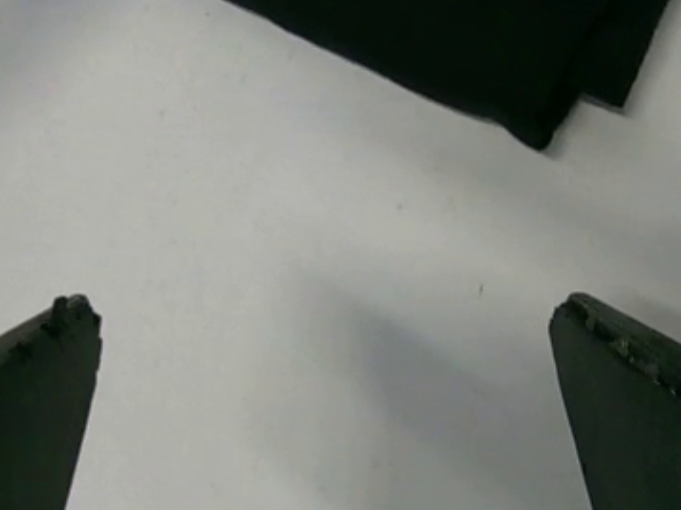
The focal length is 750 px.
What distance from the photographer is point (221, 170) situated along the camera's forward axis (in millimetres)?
294

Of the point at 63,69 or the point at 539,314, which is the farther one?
the point at 63,69

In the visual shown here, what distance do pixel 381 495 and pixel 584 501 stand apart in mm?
63

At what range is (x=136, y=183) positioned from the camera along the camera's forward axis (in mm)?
328

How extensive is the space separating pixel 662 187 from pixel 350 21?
111 millimetres

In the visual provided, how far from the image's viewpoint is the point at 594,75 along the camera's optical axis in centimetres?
19.4

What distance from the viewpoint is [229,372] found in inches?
10.94

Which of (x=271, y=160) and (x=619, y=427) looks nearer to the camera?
(x=619, y=427)

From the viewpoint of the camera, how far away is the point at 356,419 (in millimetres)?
241

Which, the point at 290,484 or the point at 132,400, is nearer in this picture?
the point at 290,484

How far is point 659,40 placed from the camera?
0.641ft

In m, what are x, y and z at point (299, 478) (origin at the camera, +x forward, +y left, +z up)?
(0.252, 0.014, -0.073)

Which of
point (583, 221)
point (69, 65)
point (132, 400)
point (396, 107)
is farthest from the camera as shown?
point (69, 65)

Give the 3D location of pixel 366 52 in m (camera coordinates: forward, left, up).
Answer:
(0.241, -0.008, 0.066)

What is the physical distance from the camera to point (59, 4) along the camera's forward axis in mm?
390

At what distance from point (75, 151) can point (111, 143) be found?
29mm

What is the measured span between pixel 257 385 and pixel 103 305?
0.327ft

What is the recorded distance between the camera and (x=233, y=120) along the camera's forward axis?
0.294 metres

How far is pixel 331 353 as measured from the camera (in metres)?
0.250

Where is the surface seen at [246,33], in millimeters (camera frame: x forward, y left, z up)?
(295, 38, 89)

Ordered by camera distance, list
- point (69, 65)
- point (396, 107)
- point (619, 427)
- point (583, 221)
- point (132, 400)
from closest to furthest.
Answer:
point (619, 427)
point (583, 221)
point (396, 107)
point (132, 400)
point (69, 65)

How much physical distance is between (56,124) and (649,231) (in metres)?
0.296

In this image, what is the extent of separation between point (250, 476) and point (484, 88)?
0.153 m
